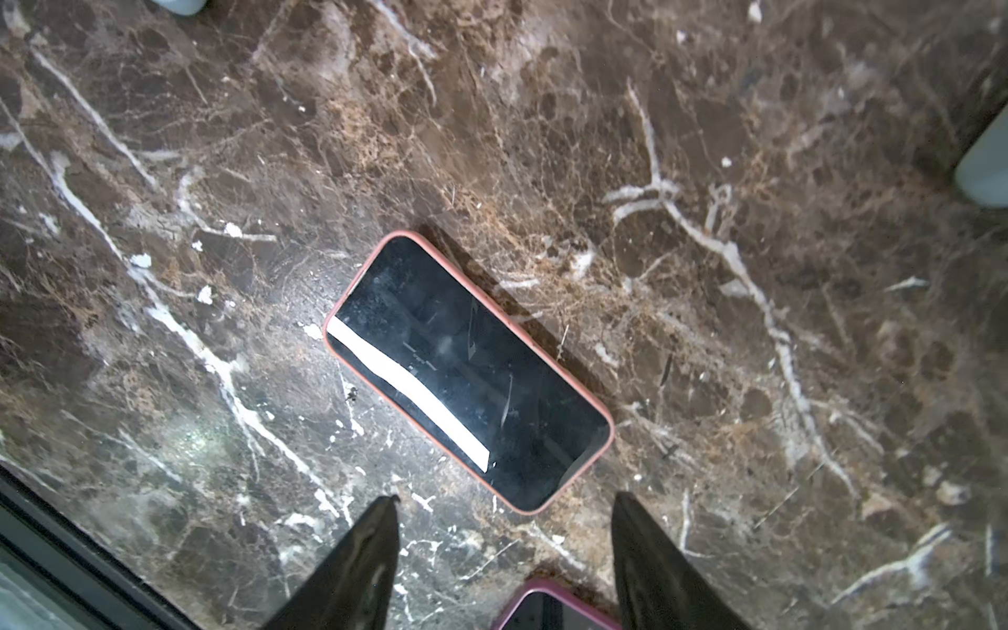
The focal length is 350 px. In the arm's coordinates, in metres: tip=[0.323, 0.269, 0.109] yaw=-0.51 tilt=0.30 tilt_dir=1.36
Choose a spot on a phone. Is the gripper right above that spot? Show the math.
Phone: pixel (469, 370)
Going straight down, the gripper lands at: (515, 384)
Error right in the image ≈ -0.023 m
Error up in the image ≈ 0.007 m
Image right, in the arm's axes = (cos(yaw), sin(yaw)) = (cos(-0.51), sin(-0.51)) = (0.873, -0.488)
Image up, in the arm's axes = (-sin(yaw), cos(yaw)) = (0.488, 0.873)
Move = error right * image right + error up * image up = -0.023 * (0.873, -0.488) + 0.007 * (0.488, 0.873) = (-0.017, 0.017) m
New position = tip + move = (0.323, 0.269) + (-0.017, 0.017) = (0.306, 0.286) m
Length of the move = sqrt((-0.017)^2 + 0.017^2) = 0.024 m
Lined up (within 0.02 m)? 0.024 >= 0.02, so no
